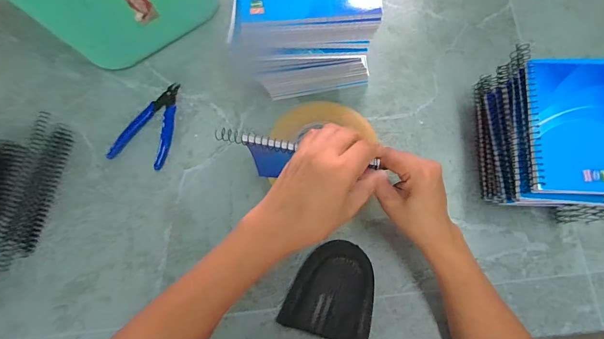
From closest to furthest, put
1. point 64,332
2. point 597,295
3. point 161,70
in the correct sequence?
point 597,295, point 64,332, point 161,70

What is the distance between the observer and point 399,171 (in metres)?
0.33

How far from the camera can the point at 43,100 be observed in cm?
54.2

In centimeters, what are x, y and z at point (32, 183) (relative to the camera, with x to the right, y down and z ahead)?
(-34.5, 2.0, 50.6)

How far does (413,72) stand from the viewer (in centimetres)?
48.5

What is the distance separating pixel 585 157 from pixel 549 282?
0.17 m

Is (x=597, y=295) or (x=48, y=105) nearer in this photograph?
(x=597, y=295)

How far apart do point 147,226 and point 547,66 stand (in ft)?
1.61

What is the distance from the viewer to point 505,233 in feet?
1.34

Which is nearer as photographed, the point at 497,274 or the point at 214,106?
the point at 497,274

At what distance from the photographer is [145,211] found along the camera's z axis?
1.582ft

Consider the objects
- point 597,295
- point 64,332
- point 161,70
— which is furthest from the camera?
point 161,70

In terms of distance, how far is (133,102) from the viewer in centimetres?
53.1

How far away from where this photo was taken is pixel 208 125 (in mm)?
501

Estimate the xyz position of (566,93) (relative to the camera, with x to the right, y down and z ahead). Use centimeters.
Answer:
(25.5, -7.3, 32.3)

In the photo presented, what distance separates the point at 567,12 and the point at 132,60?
0.61m

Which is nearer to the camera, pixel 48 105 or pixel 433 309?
pixel 433 309

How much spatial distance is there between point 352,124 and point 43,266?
0.42 meters

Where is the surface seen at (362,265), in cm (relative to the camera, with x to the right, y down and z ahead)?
(7.1, 11.1, 40.2)

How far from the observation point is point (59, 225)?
496 mm

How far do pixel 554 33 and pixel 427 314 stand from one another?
42.1 centimetres

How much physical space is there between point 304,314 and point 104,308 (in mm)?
241

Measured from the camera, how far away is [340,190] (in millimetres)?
269
